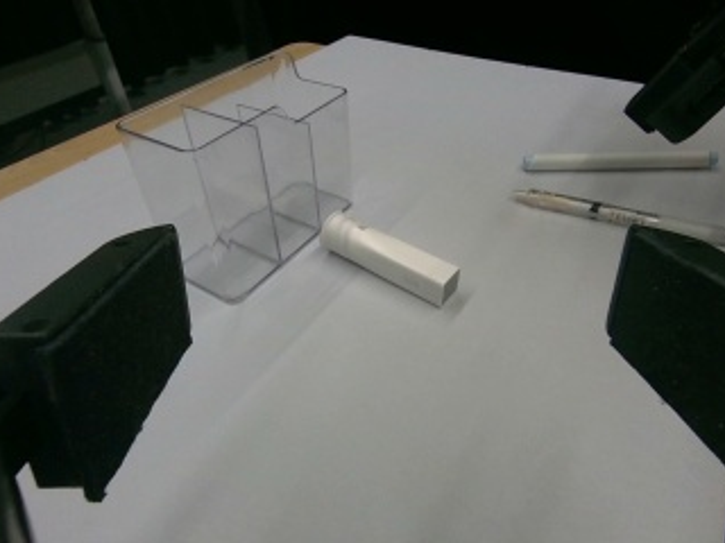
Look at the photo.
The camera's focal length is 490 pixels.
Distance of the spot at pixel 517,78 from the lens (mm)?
approximately 535 mm

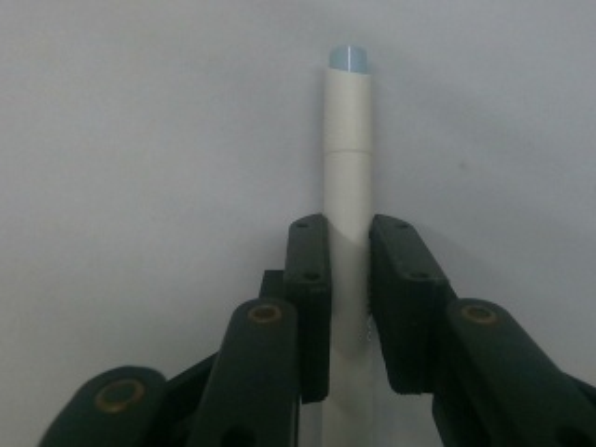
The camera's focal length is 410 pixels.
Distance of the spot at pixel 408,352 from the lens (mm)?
approximately 71 mm

